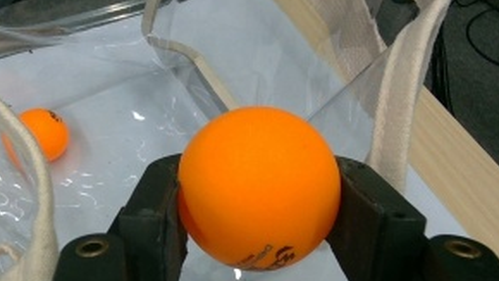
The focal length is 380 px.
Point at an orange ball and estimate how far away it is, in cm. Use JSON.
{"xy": [258, 169], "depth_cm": 7.8}
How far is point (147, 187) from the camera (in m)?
0.082
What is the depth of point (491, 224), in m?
0.329
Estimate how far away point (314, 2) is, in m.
0.215
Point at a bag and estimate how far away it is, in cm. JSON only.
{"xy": [138, 76], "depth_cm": 33.7}
